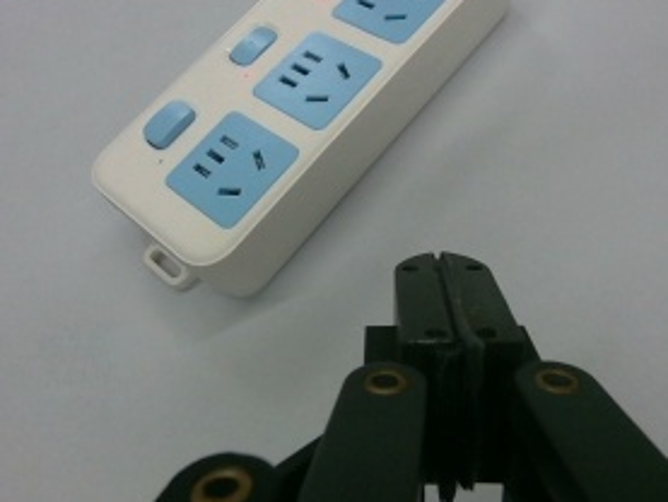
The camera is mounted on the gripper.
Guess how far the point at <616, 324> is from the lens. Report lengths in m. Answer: 0.145
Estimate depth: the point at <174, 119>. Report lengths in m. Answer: 0.187
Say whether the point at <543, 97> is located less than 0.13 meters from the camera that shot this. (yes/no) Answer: No
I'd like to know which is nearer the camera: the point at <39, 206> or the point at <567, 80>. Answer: point at <567, 80>
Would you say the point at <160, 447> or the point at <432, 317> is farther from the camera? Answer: point at <160, 447>
